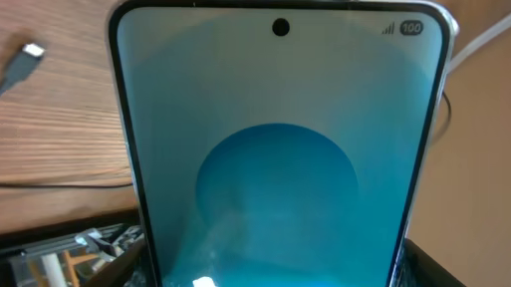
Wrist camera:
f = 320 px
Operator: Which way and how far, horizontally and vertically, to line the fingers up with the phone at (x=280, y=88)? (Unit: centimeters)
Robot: 0.2 centimetres to the right, then 5.2 centimetres up.
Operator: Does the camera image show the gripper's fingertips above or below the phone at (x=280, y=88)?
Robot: Below.
